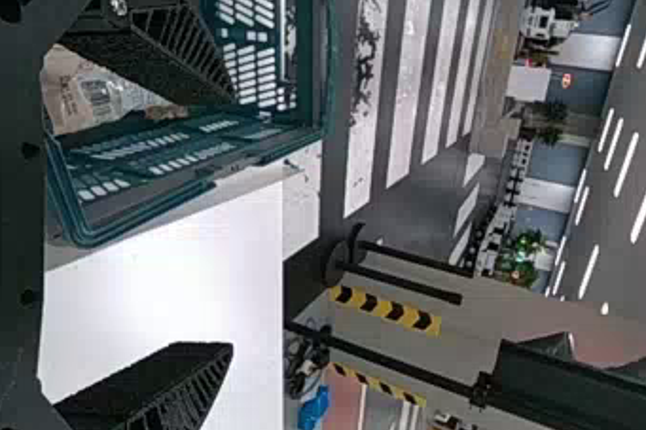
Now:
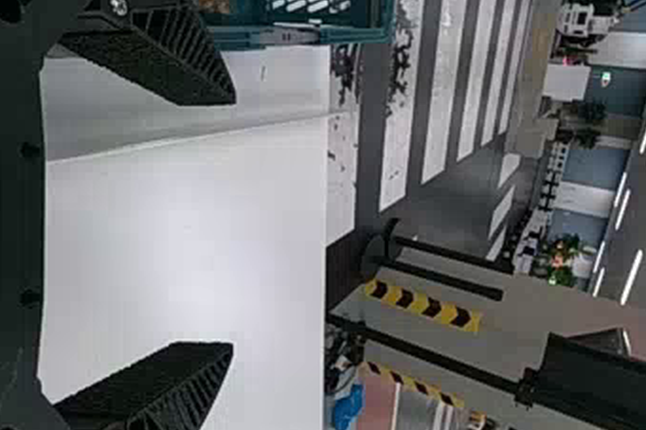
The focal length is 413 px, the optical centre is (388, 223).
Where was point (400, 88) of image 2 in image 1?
[364, 97]
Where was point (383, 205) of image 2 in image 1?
[348, 211]
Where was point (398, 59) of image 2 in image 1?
[362, 70]
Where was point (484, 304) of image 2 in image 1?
[444, 307]
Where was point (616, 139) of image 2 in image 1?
[577, 137]
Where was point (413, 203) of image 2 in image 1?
[378, 208]
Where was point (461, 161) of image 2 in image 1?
[426, 164]
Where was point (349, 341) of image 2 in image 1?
[314, 346]
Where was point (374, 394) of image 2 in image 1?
[340, 395]
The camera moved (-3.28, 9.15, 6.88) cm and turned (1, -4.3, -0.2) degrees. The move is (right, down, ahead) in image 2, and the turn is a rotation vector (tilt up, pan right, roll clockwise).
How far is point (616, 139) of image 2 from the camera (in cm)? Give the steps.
In image 1: (577, 137)
Lens distortion: small
Without the rotation = (577, 137) rotated by (-1, 4.3, 0.2) degrees = (615, 142)
Parallax in y = 142 − 139 = 3 px, too small to triangulate
Estimated depth ≈ 1365.5 cm
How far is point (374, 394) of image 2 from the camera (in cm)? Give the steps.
In image 1: (340, 395)
Lens distortion: small
Without the rotation = (340, 395) rotated by (-1, 4.3, 0.2) degrees = (370, 402)
Parallax in y = 402 − 394 = 8 px, too small to triangulate
Estimated depth ≈ 348.9 cm
